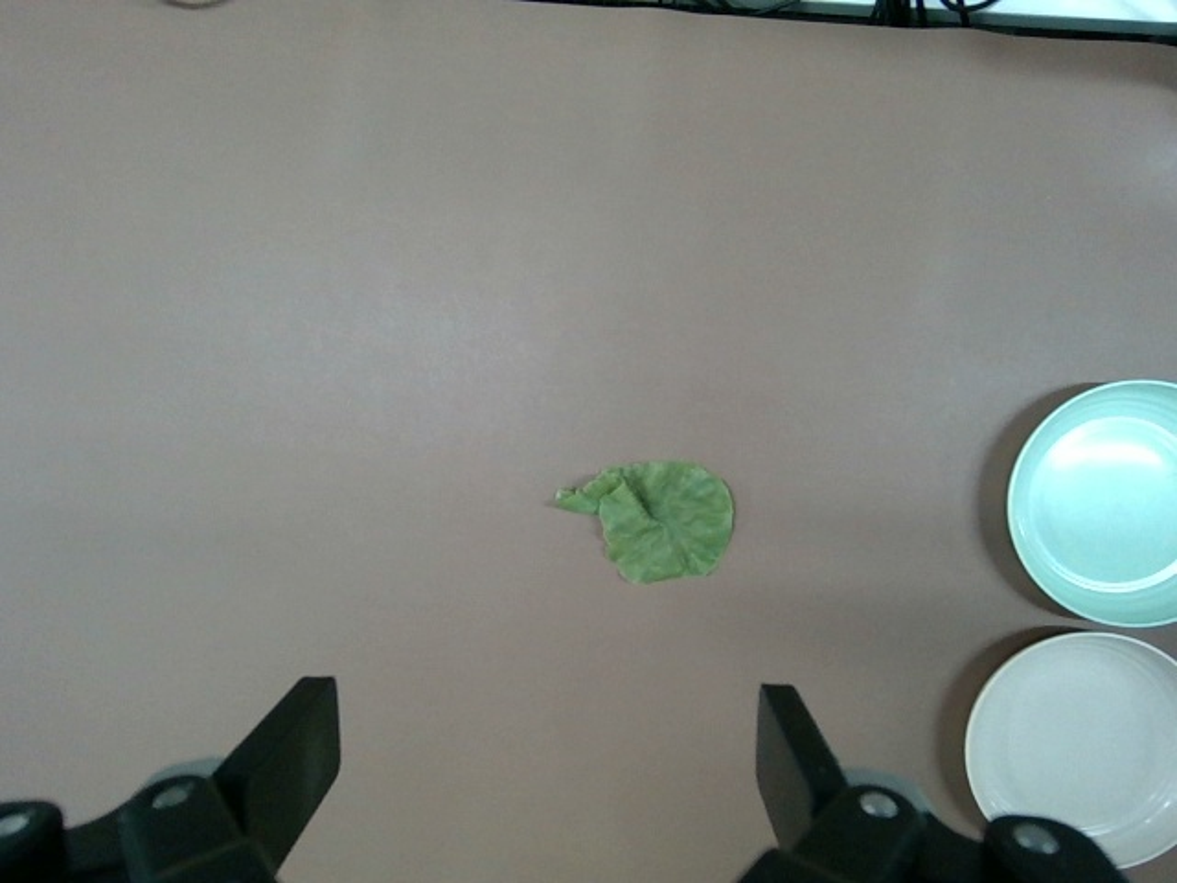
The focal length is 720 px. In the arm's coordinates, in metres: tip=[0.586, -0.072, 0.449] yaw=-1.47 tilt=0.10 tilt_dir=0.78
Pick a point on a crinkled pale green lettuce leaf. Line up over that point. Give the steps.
Crinkled pale green lettuce leaf: at (664, 510)
Where the gripper would land: (618, 518)
Offset right in the image ≈ 0.040 m
Offset up in the image ≈ 0.006 m
Image right, in the arm's axes = (cos(yaw), sin(yaw)) = (cos(-1.47), sin(-1.47)) = (0.101, -0.995)
Image up, in the arm's axes = (-sin(yaw), cos(yaw)) = (0.995, 0.101)
Move = offset right · image right + offset up · image up = 0.040 · (0.101, -0.995) + 0.006 · (0.995, 0.101) = (0.010, -0.039) m
Goal = tip + move = (0.586, -0.072) + (0.010, -0.039) = (0.596, -0.111) m
Distance to move = √(0.010² + (-0.039)²) = 0.040 m
Lined up before the move (within 0.02 m)? 0.040 ≥ 0.02, so no
